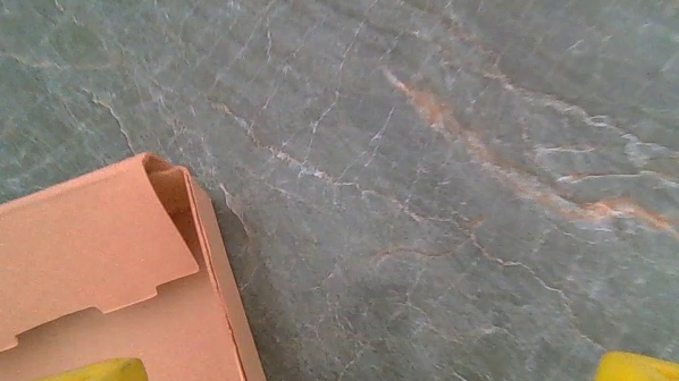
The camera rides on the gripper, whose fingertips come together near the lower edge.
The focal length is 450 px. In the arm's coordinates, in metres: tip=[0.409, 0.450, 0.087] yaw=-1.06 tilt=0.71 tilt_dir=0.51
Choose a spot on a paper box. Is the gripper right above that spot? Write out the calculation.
Paper box: at (115, 265)
Where the gripper would land: (368, 355)
Gap right in the picture ≈ -0.077 m
Gap up in the picture ≈ 0.027 m
Picture right, in the arm's axes = (cos(yaw), sin(yaw)) = (cos(-1.06), sin(-1.06)) = (0.489, -0.872)
Picture up, in the arm's axes = (-sin(yaw), cos(yaw)) = (0.872, 0.489)
Move = gap right · picture right + gap up · picture up = -0.077 · (0.489, -0.872) + 0.027 · (0.872, 0.489) = (-0.014, 0.080) m
Goal = tip + move = (0.409, 0.450) + (-0.014, 0.080) = (0.395, 0.530) m
Length of the move = √((-0.014)² + 0.080²) = 0.081 m
Lined up (within 0.02 m)? 0.081 ≥ 0.02, so no
